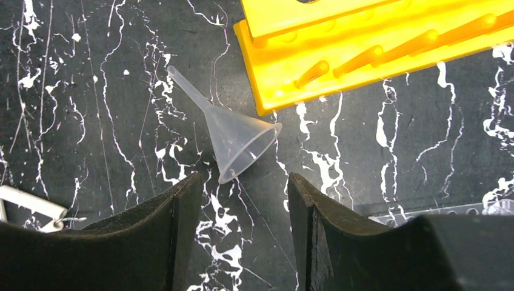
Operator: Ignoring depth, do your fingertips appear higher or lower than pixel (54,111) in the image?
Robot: Lower
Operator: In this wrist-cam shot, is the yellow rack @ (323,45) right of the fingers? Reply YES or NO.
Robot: YES
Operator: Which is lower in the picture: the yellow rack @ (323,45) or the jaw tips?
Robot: The jaw tips
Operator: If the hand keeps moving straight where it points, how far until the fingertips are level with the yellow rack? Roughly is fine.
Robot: Around 11 cm
